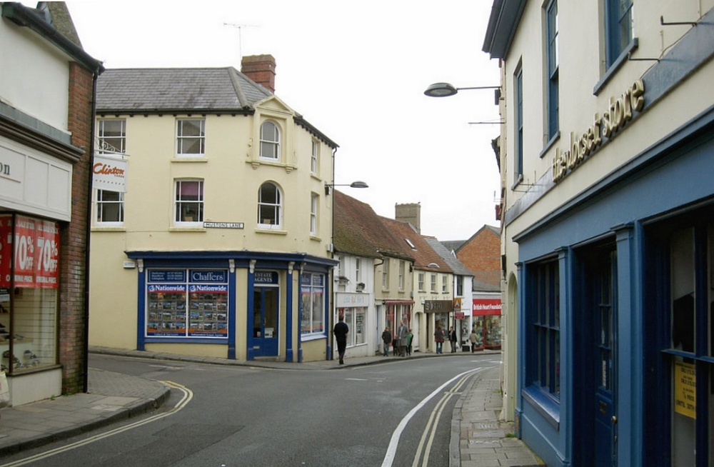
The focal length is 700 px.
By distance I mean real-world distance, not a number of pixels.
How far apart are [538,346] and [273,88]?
863 inches

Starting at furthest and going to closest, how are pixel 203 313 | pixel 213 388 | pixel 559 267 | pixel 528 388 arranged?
pixel 203 313, pixel 213 388, pixel 528 388, pixel 559 267

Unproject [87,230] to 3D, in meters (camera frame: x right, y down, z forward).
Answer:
(-5.12, -0.06, 13.33)

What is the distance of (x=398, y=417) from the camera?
12.9m

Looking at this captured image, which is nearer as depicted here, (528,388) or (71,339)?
(528,388)

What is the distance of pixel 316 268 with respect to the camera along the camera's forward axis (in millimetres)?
28750

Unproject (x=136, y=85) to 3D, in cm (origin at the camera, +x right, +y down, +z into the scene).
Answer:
(-846, -567, 2689)

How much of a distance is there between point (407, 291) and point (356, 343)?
9425 mm

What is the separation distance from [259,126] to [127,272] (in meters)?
7.11

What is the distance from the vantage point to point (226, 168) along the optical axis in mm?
25188

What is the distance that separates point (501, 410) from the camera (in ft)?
44.2

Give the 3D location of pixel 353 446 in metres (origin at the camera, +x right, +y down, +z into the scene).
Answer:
(-0.06, 2.99, 9.85)

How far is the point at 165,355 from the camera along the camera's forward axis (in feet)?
78.4

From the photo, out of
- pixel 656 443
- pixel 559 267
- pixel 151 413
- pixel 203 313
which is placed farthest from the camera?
pixel 203 313

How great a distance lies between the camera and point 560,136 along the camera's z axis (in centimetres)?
788

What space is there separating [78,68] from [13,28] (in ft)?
6.18

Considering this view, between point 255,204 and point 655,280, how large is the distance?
21354mm

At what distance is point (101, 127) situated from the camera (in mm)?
25438

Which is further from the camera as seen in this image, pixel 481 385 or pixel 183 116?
pixel 183 116

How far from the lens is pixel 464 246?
2621 inches

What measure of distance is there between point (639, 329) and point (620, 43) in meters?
2.42

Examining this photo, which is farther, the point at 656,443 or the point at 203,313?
the point at 203,313

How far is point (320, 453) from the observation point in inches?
364
